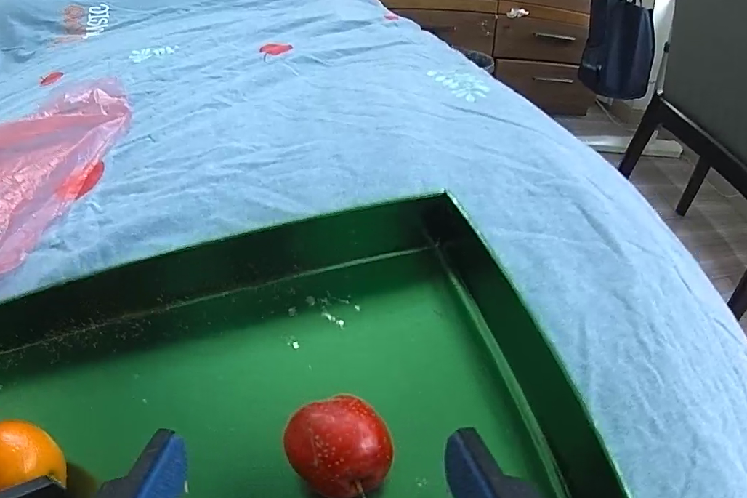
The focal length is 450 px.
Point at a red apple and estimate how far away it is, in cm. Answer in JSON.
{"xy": [338, 446], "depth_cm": 12.7}
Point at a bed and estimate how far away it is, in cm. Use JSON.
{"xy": [256, 70], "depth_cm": 41.8}
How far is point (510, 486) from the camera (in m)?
0.086
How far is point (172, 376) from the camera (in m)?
0.180
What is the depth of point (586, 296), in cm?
18.3
